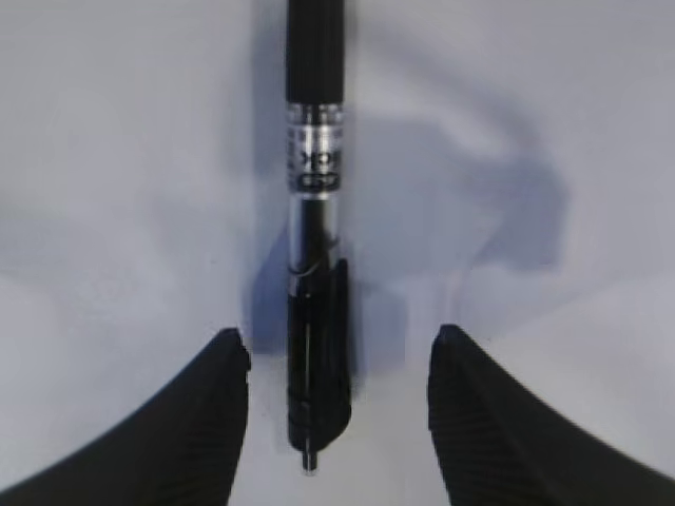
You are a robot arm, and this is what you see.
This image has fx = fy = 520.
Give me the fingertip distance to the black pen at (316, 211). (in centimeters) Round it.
3
